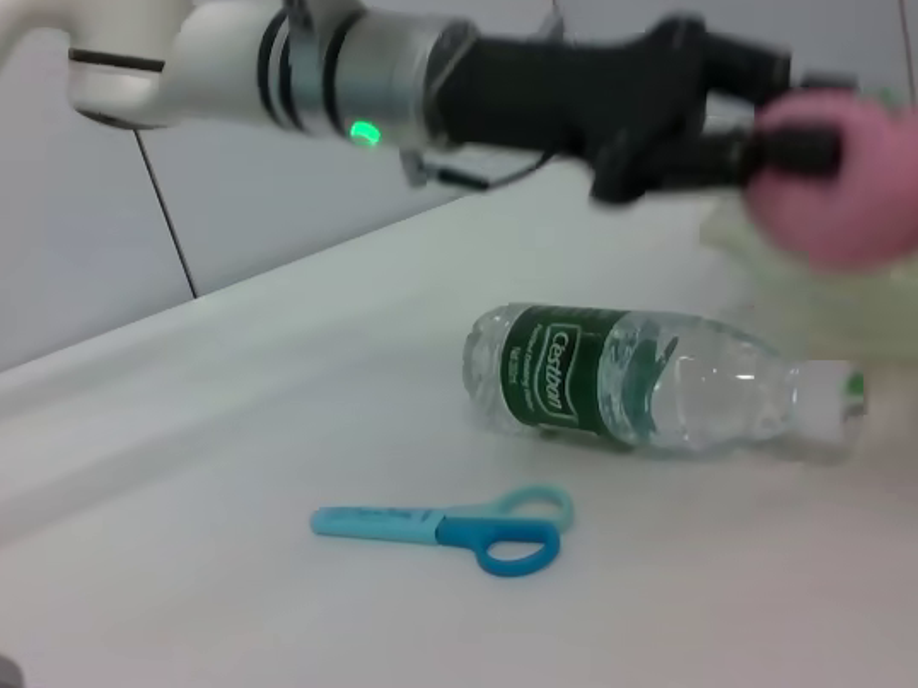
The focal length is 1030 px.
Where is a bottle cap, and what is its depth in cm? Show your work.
Position in the image: (828, 405)
Edges: (830, 362), (830, 444)
Apparent size = 444 - 362 = 82 px
Physical size ≈ 3.4 cm
Depth = focal length × physical size / apparent size = 1030 × 3.4 / 82 = 42.7 cm
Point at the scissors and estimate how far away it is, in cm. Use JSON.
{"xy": [480, 526], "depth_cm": 43.3}
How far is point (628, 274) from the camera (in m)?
0.69
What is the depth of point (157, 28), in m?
0.52
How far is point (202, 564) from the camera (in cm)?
47.9
